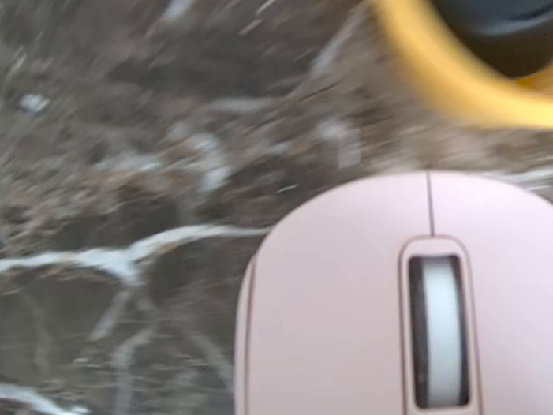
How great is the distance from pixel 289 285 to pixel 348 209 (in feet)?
0.043

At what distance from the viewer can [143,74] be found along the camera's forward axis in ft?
0.654

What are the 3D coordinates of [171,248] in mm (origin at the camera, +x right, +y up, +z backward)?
(-32, -12, -195)

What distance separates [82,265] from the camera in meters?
0.198

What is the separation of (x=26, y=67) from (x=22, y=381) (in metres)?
0.095

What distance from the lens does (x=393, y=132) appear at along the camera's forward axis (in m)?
0.188

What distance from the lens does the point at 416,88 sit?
0.188m

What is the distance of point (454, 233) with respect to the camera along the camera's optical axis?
0.075 meters

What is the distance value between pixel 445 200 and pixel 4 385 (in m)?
0.169

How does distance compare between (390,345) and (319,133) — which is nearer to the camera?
(390,345)

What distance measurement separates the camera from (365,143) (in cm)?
18.9

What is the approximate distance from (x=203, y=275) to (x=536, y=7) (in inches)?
5.44

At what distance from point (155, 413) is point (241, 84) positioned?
0.346 ft

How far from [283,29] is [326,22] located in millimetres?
16

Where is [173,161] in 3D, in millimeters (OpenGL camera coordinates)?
(-32, 15, -197)

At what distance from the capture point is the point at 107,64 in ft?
0.659

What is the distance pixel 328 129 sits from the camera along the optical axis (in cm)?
19.1

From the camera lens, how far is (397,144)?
0.188m

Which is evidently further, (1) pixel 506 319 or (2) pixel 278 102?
(2) pixel 278 102

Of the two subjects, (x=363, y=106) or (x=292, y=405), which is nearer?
(x=292, y=405)

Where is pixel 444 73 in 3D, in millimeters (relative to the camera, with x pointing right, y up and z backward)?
(40, 31, -122)
